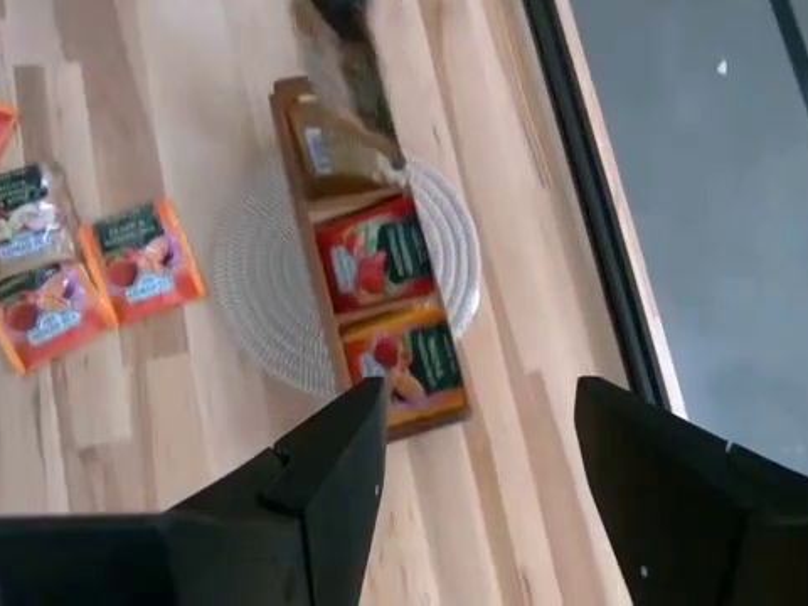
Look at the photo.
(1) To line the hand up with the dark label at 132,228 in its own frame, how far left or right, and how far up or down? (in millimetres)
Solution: left 228; down 29
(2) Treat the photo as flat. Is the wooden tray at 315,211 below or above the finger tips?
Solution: above
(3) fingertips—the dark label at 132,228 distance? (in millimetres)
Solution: 363
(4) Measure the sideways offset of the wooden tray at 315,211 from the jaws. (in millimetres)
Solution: left 94
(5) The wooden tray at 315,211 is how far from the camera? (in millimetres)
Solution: 363
